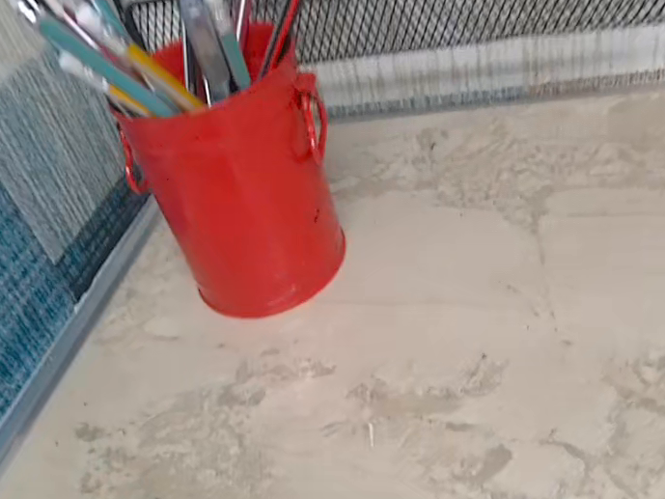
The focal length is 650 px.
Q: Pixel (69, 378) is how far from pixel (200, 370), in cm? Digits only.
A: 8.1
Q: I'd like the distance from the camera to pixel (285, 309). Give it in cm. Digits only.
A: 35.7
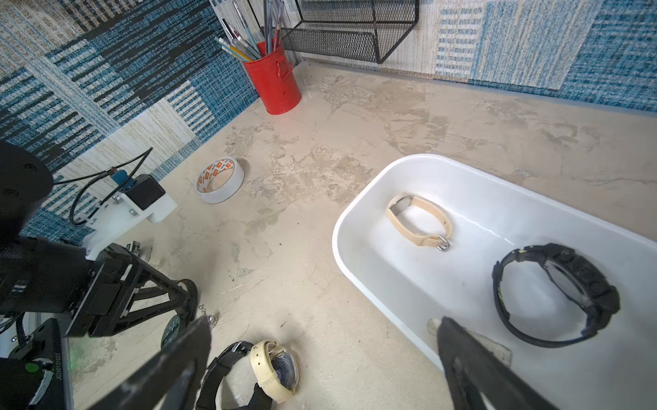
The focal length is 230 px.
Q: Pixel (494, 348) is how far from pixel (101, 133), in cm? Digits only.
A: 73.0
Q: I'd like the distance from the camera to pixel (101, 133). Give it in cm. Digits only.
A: 49.7
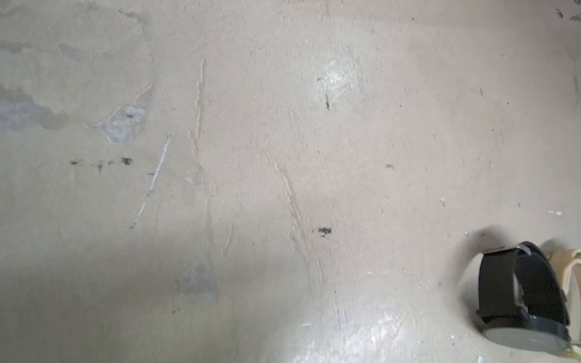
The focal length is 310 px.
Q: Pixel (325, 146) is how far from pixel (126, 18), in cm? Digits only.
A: 10.3
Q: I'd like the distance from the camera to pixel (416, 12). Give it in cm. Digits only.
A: 20.4
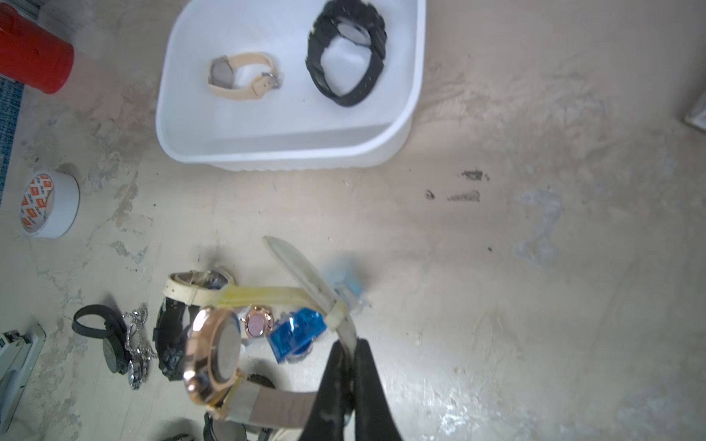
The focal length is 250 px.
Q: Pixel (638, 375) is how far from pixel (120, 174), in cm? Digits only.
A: 56.7
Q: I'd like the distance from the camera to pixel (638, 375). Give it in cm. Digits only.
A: 16.6
